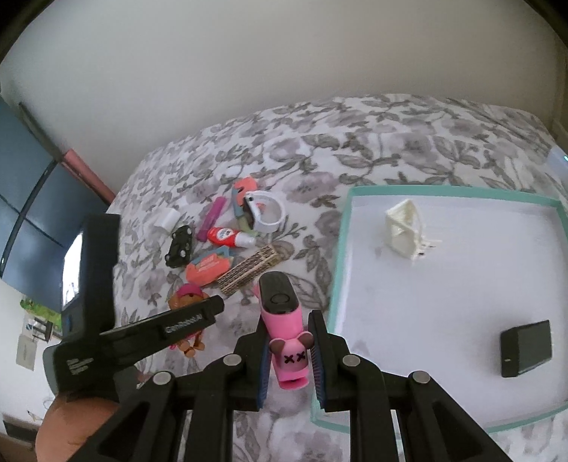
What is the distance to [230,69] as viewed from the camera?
0.48m

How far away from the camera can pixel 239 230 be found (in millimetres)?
297

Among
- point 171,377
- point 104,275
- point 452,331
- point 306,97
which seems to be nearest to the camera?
point 171,377

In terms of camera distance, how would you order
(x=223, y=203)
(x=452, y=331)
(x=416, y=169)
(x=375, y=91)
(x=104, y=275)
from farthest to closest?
(x=375, y=91) > (x=223, y=203) > (x=416, y=169) > (x=452, y=331) > (x=104, y=275)

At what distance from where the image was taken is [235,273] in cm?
26.0

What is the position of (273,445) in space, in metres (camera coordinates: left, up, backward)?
(0.011, -0.194, -0.144)

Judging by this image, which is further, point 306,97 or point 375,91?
point 306,97

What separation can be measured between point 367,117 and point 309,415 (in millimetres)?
438

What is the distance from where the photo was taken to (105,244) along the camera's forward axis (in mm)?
109

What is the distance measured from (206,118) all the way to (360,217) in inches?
23.81

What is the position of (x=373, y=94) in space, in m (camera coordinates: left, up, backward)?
(-0.186, 0.296, -0.406)

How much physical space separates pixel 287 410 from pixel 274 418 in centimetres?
1.6

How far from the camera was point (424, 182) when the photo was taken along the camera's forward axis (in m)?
0.24

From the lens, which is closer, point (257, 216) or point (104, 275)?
point (104, 275)

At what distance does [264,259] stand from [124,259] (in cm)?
37.2

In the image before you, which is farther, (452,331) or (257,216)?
(257,216)

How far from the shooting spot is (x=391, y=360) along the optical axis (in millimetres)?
157

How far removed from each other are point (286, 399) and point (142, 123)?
96.2 cm

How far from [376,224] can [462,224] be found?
100 mm

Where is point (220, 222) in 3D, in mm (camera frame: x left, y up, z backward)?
(96, 14, -343)

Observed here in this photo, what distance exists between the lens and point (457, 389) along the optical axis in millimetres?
115

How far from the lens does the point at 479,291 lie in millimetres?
152

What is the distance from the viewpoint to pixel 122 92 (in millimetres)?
587
